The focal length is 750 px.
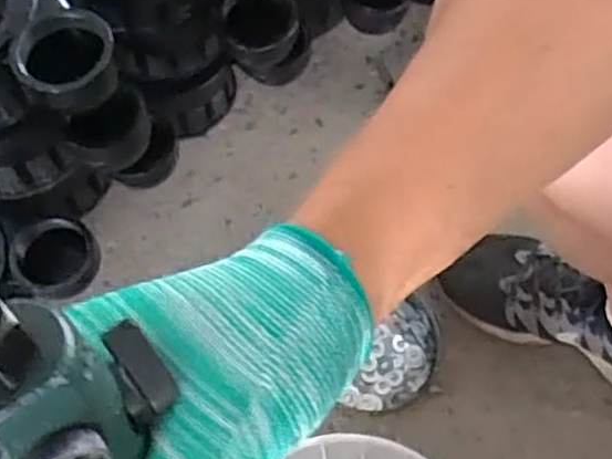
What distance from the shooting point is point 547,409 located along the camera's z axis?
0.715m

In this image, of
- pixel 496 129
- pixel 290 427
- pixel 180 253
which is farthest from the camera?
pixel 180 253

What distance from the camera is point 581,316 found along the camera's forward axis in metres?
0.661

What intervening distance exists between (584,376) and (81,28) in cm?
55.8

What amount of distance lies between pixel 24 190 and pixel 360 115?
0.370 meters

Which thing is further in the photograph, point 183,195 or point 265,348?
point 183,195

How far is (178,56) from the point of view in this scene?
76.4 cm

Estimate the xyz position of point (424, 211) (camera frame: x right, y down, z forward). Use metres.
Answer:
(0.042, -0.006, 0.263)

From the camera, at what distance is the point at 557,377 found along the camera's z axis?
0.724 metres

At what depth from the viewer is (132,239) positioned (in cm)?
79.6

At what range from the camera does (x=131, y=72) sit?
767 mm

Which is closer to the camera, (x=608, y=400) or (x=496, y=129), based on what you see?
(x=496, y=129)

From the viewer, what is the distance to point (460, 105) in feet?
0.888

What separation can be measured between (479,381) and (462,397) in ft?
0.080

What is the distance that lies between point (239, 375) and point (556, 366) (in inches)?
22.92

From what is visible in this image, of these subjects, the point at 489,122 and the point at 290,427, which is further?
the point at 489,122

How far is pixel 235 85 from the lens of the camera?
85.4cm

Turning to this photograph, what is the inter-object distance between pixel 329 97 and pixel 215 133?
0.451 ft

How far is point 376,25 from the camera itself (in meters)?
0.815

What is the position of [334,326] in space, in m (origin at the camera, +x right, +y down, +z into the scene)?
(0.009, 0.031, 0.238)

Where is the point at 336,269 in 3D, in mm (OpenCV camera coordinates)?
(10, 13, 247)

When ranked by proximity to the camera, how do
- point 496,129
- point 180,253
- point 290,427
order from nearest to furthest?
point 290,427 → point 496,129 → point 180,253

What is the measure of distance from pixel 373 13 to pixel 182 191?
0.917 feet
